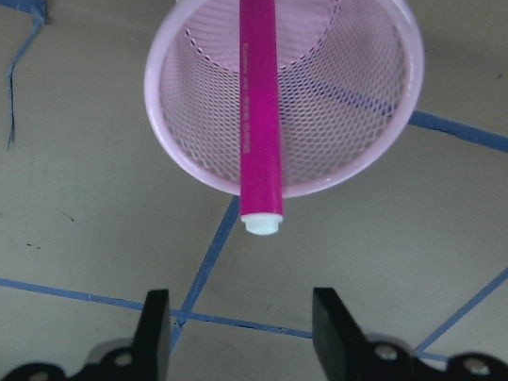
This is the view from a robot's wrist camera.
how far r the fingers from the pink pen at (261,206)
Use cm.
4.2
